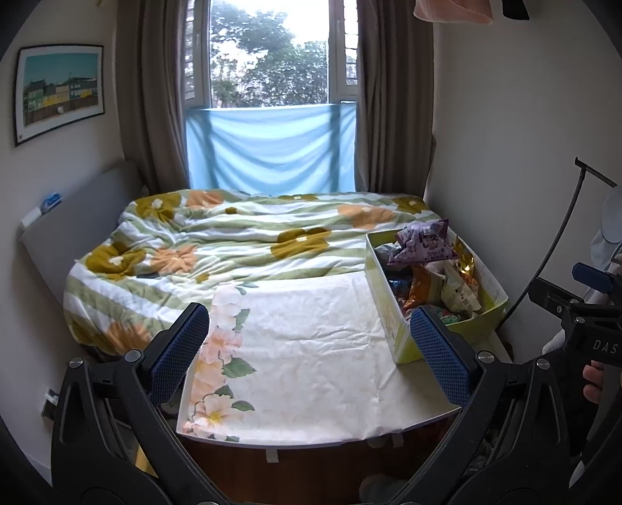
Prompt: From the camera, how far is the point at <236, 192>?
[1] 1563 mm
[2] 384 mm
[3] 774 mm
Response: 1

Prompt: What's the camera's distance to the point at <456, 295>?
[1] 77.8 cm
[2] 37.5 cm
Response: 2

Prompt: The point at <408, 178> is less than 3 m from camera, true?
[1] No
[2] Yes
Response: 2

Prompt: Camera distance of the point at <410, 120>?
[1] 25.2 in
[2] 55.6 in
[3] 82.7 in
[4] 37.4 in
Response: 2

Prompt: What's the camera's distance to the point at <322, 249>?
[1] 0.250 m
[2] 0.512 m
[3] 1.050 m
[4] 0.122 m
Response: 3

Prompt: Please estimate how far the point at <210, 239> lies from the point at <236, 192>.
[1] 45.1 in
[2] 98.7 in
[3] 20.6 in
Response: 3

